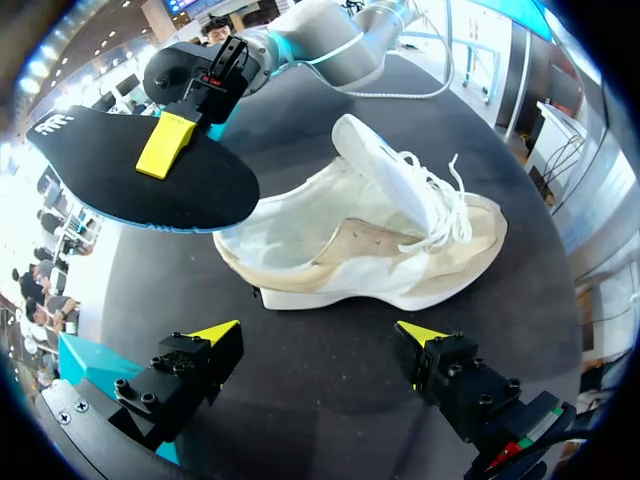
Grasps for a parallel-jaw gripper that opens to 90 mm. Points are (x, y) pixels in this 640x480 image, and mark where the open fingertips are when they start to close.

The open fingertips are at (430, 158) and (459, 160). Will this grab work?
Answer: No

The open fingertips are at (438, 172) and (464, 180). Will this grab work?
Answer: Yes

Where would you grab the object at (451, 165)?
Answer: [[441, 180], [461, 175]]

